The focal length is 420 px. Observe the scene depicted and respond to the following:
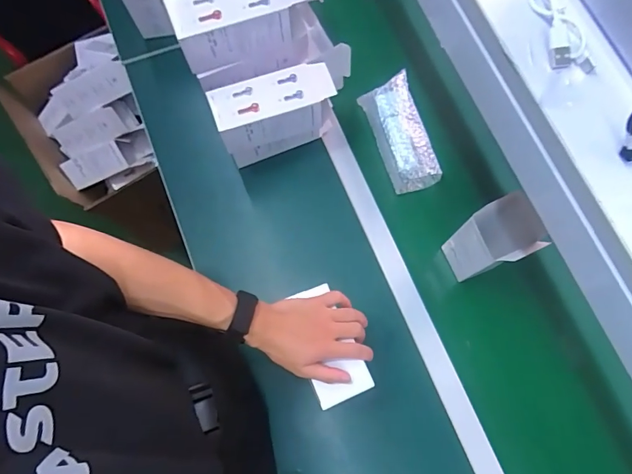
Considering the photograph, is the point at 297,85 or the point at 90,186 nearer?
the point at 297,85

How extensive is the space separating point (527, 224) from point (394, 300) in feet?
0.80

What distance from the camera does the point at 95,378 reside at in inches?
12.06

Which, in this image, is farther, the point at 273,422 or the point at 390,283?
the point at 390,283

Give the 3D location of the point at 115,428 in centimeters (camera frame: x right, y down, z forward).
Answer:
(-14.5, 13.9, 30.5)

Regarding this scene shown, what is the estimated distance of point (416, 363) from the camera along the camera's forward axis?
0.69 m

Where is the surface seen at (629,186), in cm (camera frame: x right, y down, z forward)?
(19.8, -3.2, 25.4)

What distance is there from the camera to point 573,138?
266mm

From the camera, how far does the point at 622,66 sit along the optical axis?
27.7 centimetres

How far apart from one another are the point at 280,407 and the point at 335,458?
0.12 metres

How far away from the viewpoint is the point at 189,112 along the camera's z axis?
82.8 cm

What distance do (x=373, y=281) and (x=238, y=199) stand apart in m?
0.29

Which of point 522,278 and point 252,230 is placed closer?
point 522,278

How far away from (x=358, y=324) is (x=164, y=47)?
0.68 metres

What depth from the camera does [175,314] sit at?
18.00 inches

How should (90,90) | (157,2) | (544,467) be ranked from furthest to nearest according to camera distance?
(90,90)
(157,2)
(544,467)

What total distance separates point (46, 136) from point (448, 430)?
1176 millimetres

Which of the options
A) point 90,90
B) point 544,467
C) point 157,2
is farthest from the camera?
point 90,90

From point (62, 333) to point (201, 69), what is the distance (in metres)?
0.49

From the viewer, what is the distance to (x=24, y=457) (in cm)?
23.8

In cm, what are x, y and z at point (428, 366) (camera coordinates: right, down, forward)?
(19.2, 22.0, 68.6)

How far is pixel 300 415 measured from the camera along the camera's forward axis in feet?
2.14

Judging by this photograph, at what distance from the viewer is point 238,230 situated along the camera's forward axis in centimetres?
76.8
